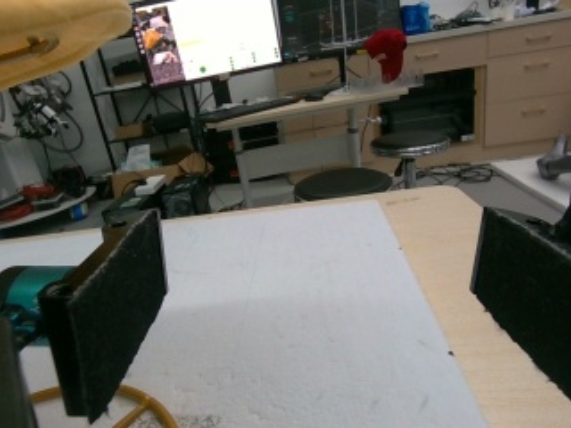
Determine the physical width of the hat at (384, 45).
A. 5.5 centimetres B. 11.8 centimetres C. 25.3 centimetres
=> B.
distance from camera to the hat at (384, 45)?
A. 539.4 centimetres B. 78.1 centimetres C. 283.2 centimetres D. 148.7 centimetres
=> D.
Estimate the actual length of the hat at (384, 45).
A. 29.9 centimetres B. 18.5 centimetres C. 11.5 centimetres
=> B.
